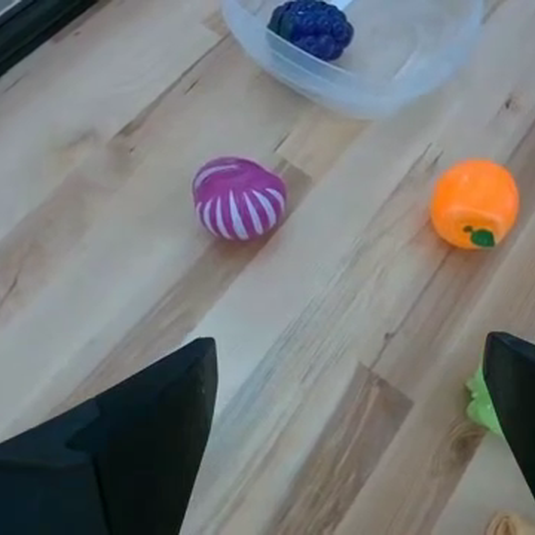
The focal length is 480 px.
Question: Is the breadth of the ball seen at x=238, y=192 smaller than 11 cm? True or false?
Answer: True.

